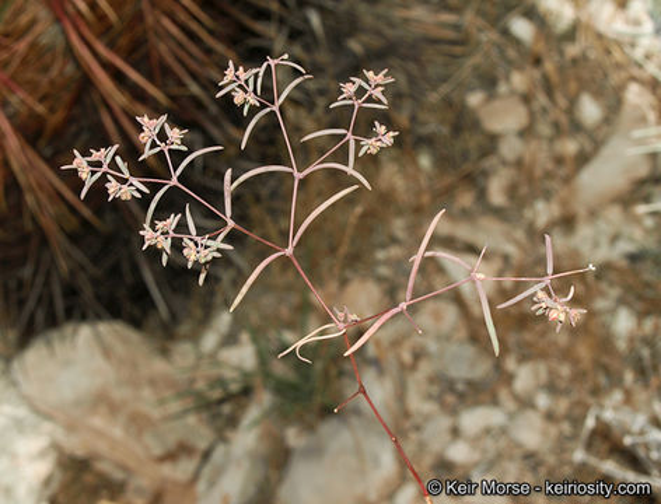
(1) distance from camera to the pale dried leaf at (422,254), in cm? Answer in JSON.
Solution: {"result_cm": 22.0}
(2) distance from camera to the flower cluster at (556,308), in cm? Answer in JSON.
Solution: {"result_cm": 21.2}
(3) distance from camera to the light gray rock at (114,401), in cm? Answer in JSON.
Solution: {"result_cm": 53.7}
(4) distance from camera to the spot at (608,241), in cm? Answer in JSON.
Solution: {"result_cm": 50.0}
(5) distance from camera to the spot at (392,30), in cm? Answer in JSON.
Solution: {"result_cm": 54.2}
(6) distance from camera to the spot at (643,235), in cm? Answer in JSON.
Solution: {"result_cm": 49.5}
